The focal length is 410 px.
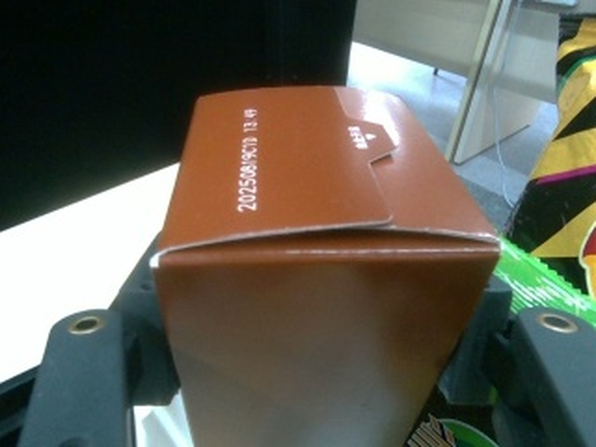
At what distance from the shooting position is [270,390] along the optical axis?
8.0cm

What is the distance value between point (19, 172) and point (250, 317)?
45.61 inches

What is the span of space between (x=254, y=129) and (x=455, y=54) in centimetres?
158.8

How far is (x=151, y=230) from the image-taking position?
0.357 metres

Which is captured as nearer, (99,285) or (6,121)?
(99,285)

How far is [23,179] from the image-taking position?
0.985m

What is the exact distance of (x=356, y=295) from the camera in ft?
0.214

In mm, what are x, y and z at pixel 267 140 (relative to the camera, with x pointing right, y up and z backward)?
(-6, 17, -83)

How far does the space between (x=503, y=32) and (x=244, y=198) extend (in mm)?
1520

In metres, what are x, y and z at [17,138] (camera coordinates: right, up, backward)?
(-0.690, 0.209, -0.930)

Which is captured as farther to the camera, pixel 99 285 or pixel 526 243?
pixel 99 285

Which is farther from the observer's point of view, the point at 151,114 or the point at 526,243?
the point at 151,114

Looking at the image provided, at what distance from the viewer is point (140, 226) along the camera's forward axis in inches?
14.23

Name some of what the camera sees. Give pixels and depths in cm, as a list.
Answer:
- box (313,280): 6.2 cm

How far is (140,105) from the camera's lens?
1108 millimetres

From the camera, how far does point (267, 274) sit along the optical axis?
0.199ft

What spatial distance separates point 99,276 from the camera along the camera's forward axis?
312mm
